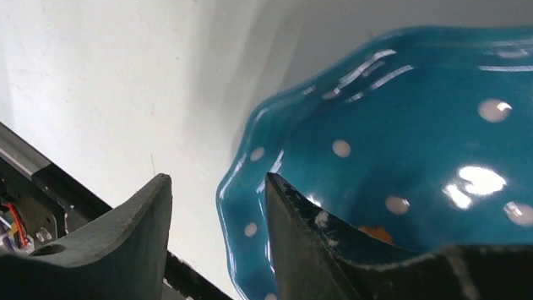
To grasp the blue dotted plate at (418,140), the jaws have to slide right.
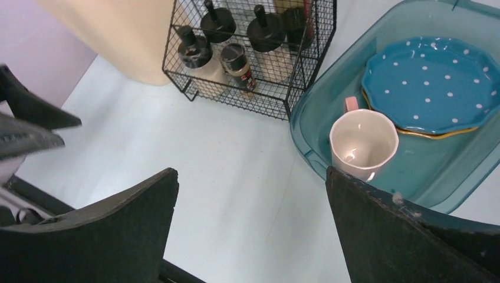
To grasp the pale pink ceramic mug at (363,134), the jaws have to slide right.
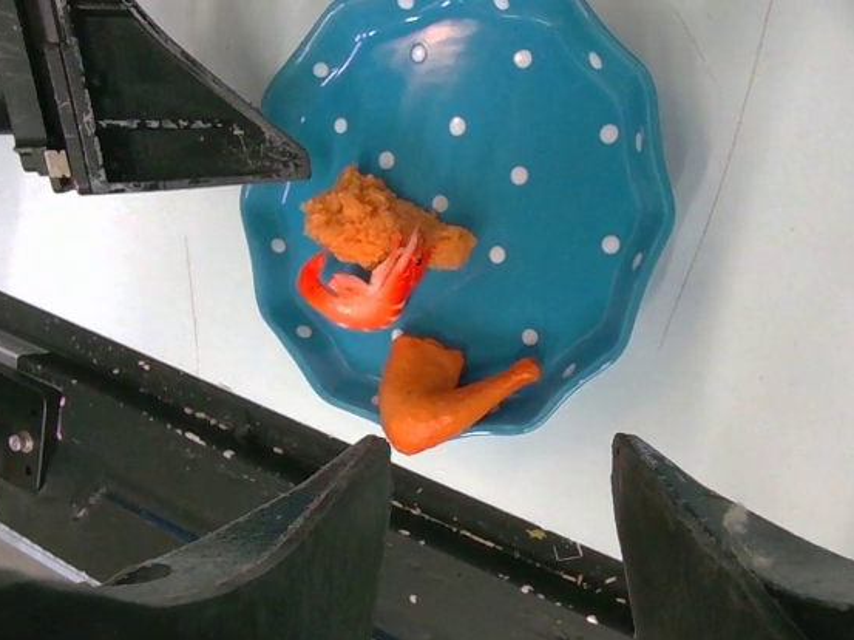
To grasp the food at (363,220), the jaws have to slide left.
